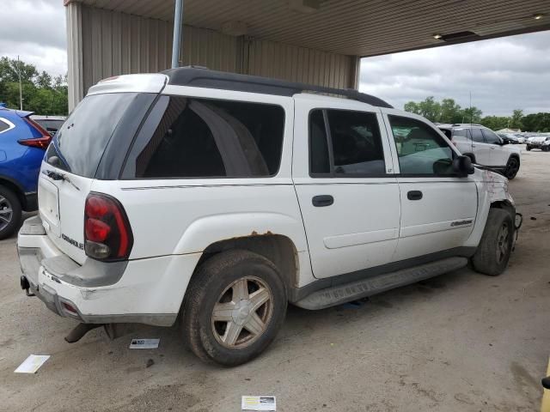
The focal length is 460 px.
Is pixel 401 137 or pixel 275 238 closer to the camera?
pixel 275 238

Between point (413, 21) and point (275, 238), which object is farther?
point (413, 21)

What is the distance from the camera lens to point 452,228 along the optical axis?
4.48 metres

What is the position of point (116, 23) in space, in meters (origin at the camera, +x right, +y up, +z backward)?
(-3.61, 4.16, -10.40)

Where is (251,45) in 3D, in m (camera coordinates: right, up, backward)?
(-0.66, 4.49, -12.77)

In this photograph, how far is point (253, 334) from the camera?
3.15 m

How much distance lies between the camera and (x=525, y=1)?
29.2ft

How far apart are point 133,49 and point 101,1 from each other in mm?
1438

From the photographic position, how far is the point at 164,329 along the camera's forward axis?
144 inches

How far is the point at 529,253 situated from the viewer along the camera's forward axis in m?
6.33

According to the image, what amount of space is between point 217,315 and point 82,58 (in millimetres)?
8832

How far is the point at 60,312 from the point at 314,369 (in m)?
1.67

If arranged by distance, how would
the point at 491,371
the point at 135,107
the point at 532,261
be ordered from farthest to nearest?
the point at 532,261
the point at 491,371
the point at 135,107

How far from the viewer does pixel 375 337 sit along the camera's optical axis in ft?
11.9

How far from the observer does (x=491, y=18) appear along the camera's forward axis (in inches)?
399

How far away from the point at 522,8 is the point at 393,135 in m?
7.54

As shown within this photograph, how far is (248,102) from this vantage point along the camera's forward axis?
3.07 meters

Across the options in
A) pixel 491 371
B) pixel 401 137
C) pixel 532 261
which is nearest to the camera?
pixel 491 371

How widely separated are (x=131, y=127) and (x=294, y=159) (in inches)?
45.0

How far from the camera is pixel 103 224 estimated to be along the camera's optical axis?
8.17 feet

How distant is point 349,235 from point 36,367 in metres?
2.39

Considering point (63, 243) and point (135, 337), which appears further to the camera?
point (135, 337)

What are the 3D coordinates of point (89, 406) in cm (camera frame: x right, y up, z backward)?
(-108, -117, -267)
